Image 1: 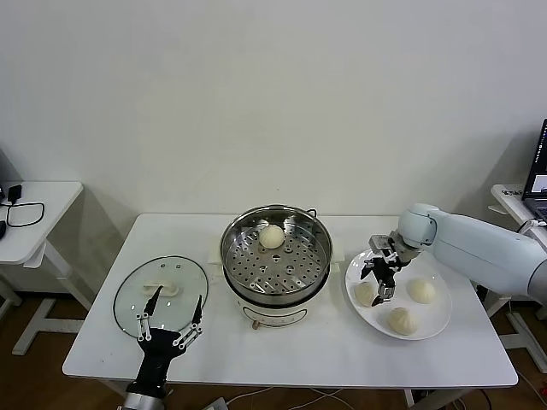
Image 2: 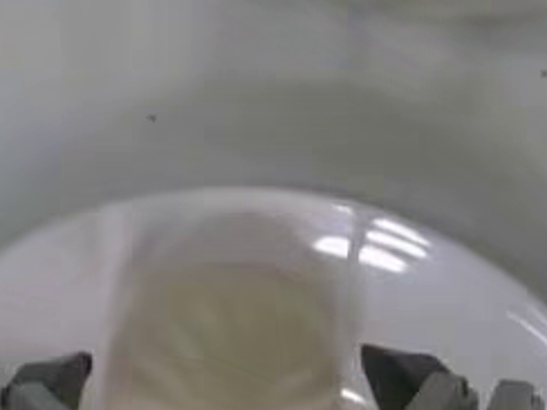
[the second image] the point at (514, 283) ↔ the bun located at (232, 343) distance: 98 millimetres
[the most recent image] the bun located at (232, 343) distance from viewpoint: 255 millimetres
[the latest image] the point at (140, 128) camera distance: 277 millimetres
